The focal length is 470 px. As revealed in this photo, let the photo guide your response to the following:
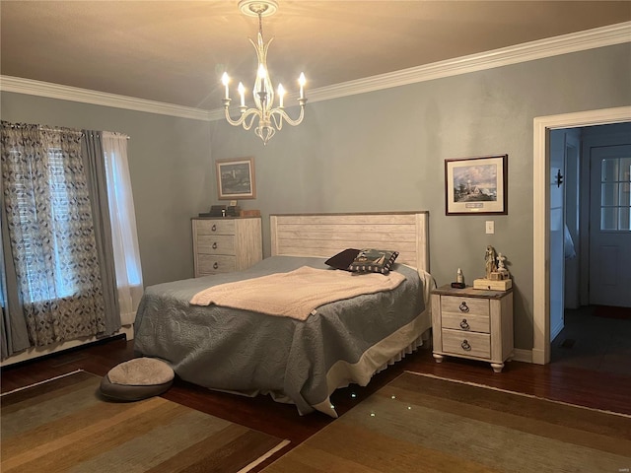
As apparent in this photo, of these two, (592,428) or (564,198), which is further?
(564,198)

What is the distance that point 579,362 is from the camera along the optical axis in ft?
12.3

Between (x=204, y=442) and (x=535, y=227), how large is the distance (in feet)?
9.33

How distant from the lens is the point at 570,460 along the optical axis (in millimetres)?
2363

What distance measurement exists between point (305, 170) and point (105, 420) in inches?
115

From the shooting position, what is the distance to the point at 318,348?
2857mm

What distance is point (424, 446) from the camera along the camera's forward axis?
8.39 feet

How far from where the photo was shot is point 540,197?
12.0 feet

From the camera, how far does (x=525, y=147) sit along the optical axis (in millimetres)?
3723

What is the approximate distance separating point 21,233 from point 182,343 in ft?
5.89

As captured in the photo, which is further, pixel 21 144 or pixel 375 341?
pixel 21 144

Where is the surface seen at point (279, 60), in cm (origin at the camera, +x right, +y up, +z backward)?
(-28, 137, -370)

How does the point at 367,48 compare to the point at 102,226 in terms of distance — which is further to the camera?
the point at 102,226

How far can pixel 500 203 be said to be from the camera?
3840 mm

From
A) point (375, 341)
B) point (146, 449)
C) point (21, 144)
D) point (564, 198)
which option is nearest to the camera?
point (146, 449)

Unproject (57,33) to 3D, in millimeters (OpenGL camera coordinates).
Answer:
(-1635, 1291, -3012)

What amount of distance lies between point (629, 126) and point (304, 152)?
3734 millimetres

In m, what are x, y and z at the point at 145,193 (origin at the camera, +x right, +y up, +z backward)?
(-1.82, 0.46, -5.08)

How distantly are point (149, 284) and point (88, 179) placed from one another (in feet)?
4.24

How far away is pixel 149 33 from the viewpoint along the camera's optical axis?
3061 millimetres

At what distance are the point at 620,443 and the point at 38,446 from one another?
10.5 feet

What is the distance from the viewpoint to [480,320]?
3.60 m

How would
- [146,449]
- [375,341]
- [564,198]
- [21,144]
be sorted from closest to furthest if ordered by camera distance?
[146,449], [375,341], [21,144], [564,198]
